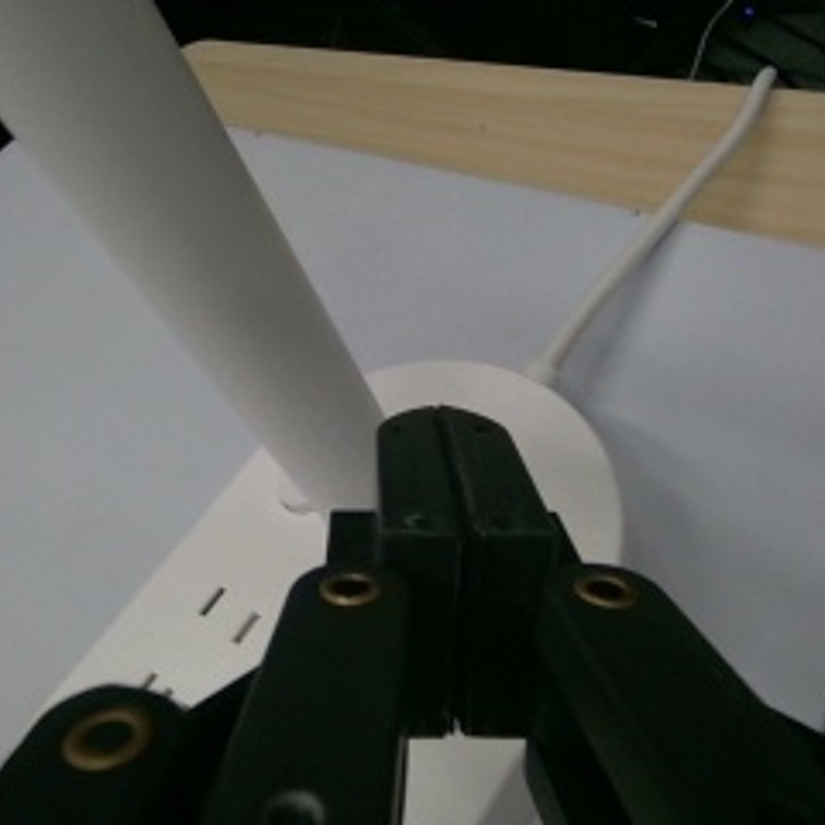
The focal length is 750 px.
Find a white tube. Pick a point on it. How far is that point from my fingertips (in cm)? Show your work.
Where the fingertips would meet: at (418, 455), depth: about 11.2 cm
White tube: at (183, 238), depth: about 9.5 cm
Ahead = object depth - fingertip depth = 9.5 - 11.2 = -1.7 cm
Right of the fingertips: about -3.1 cm
Down from the fingertips: about -2.9 cm
Distance = sqrt(ahead^2 + right^2 + down^2) = sqrt((-1.7)^2 + (-3.1)^2 + (-2.9)^2) = 4.6 cm
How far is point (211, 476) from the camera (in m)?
0.24
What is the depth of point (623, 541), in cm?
15.0
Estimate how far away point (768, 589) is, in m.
0.16
